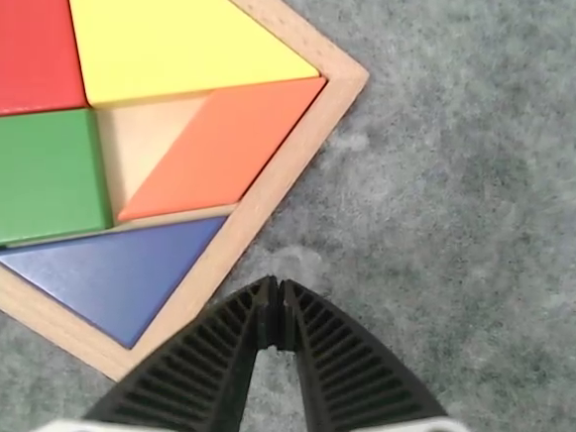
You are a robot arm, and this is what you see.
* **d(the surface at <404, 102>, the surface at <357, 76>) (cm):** 2
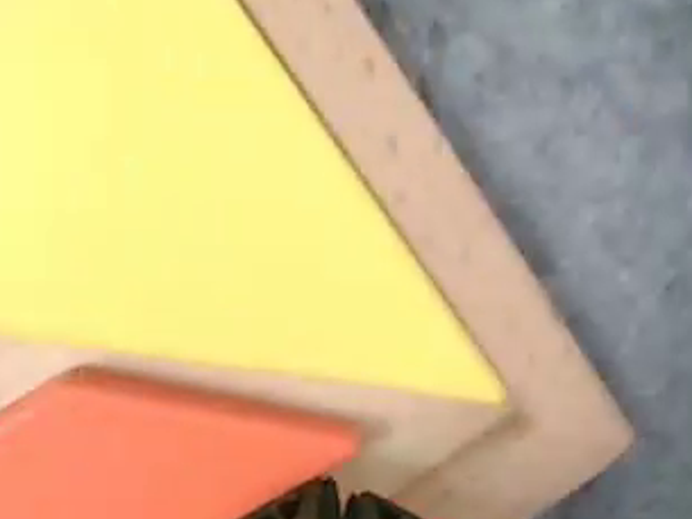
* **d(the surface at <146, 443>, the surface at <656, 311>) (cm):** 7
